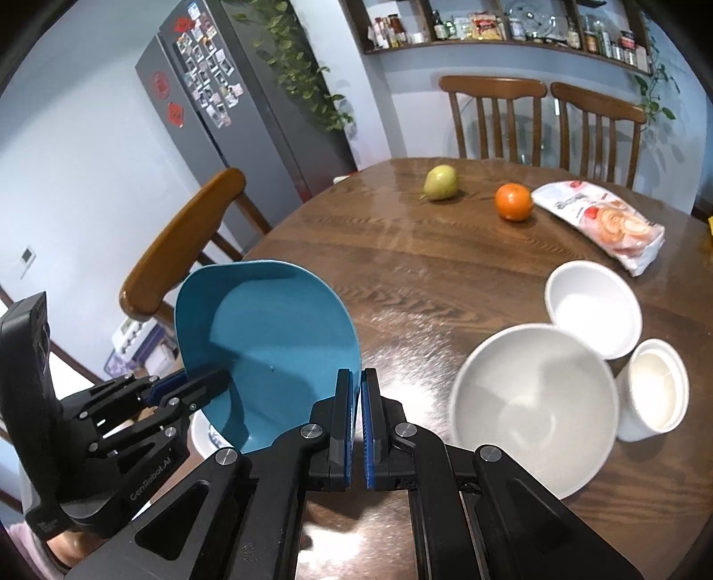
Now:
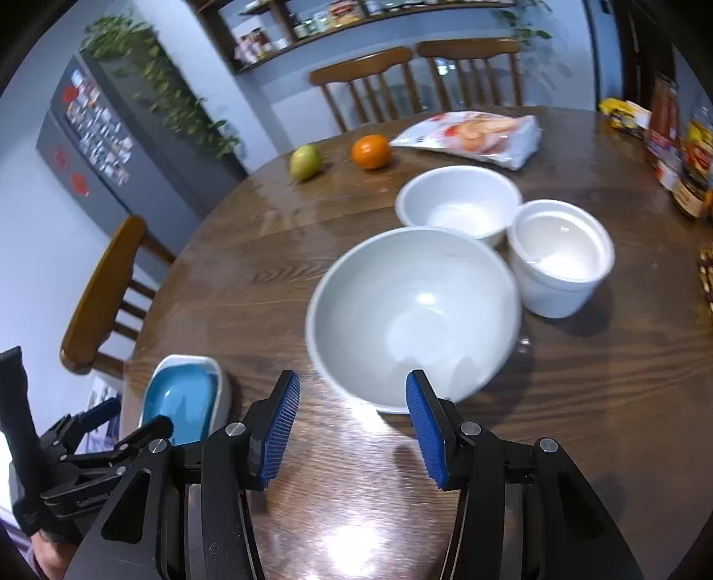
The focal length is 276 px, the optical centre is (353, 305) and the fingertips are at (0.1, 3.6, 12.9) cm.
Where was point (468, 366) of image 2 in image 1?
[559, 466]
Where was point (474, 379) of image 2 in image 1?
[561, 481]
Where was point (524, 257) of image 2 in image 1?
[630, 388]
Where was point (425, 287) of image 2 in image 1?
[547, 383]
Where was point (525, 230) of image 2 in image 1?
[637, 362]
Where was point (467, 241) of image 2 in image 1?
[599, 362]
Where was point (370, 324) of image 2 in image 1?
[491, 399]
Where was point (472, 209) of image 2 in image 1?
[596, 312]
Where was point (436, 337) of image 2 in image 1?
[539, 431]
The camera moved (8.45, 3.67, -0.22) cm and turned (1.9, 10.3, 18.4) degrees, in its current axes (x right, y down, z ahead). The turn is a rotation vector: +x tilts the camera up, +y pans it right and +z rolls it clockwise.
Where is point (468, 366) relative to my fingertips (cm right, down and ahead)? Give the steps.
Match in image 1: (559, 466)
Lens distortion: too large to triangulate
Estimated depth ≈ 16.5 cm
Right of the camera ≈ 7.5 cm
Down from the camera ≈ 4.0 cm
Offset = (right, down, depth) − fingertips = (7.5, 4.0, 16.5) − (0.1, 3.6, 12.9) = (7.4, 0.4, 3.6) cm
Would the fingertips close on that exact spot? no
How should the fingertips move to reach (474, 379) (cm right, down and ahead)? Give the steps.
Match in image 1: (561, 481)
Lens distortion: too large to triangulate
Estimated depth ≈ 13.6 cm
Right of the camera ≈ 6.6 cm
Down from the camera ≈ 4.0 cm
Offset = (right, down, depth) − fingertips = (6.6, 4.0, 13.6) − (0.1, 3.6, 12.9) = (6.5, 0.4, 0.7) cm
Would the fingertips close on that exact spot? no
